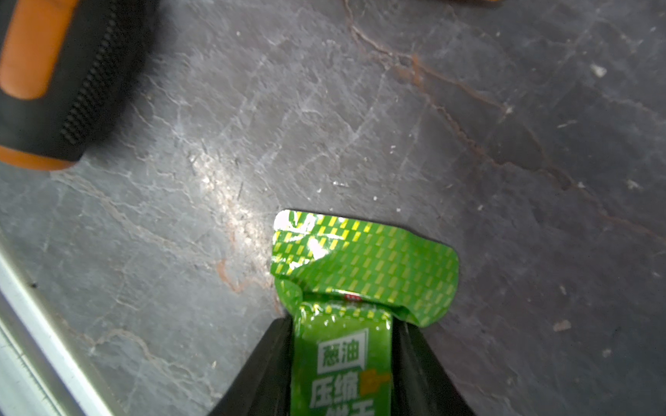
the spot at (445, 182) depth = 9.4cm
the spot at (406, 366) range from camera = 8.0cm
the tabletop at pixel (374, 109) observed depth = 9.3cm
the spot at (319, 221) range from camera = 9.3cm
estimated depth of the spot at (574, 43) = 8.7cm
the spot at (361, 36) depth (from camera) = 9.1cm
the spot at (60, 238) depth estimate = 10.5cm
